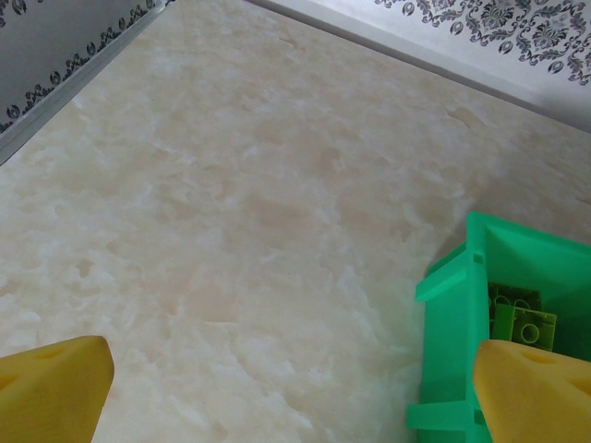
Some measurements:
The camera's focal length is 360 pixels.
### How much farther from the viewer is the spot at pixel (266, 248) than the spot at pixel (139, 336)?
~0.046 metres

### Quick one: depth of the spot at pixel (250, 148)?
~0.338 metres

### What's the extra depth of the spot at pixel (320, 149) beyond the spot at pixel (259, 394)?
~0.111 metres

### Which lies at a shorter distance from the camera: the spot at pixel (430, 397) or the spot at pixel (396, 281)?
the spot at pixel (430, 397)

